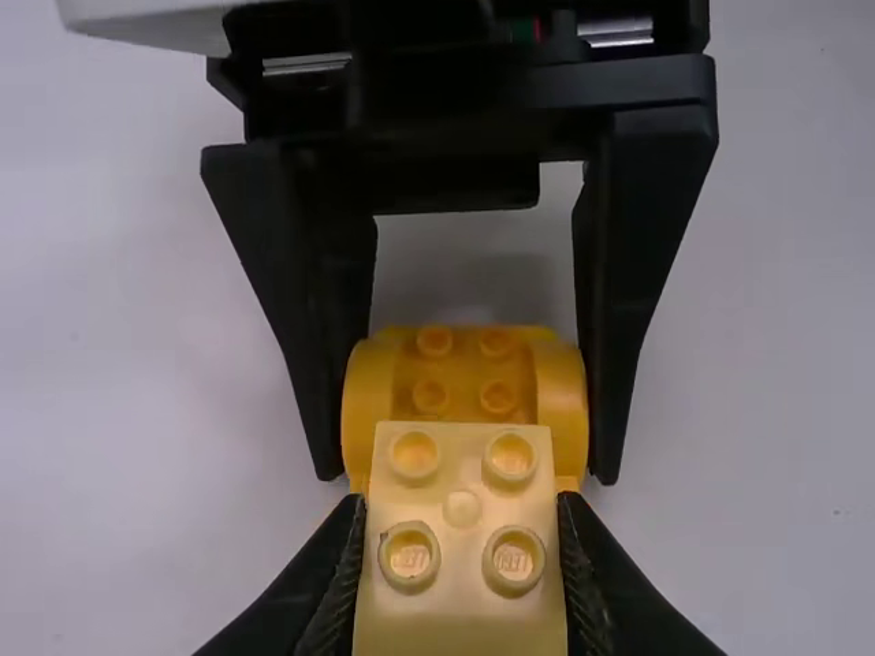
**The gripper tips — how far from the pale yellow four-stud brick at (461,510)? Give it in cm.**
0.6

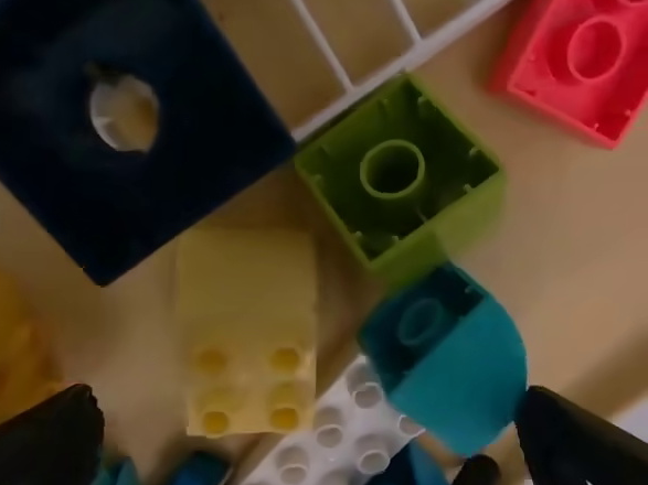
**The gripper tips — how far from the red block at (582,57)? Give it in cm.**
9.8

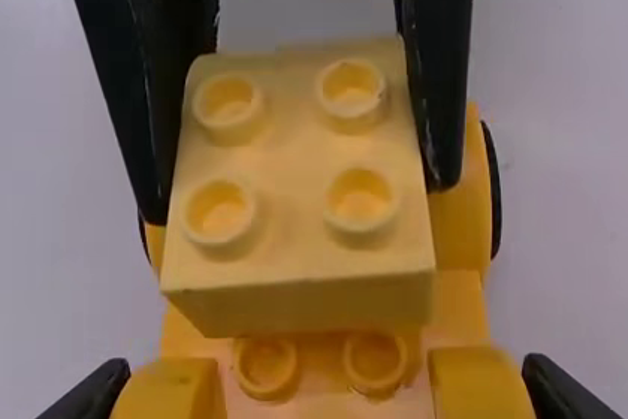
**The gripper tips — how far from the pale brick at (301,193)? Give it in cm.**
3.8

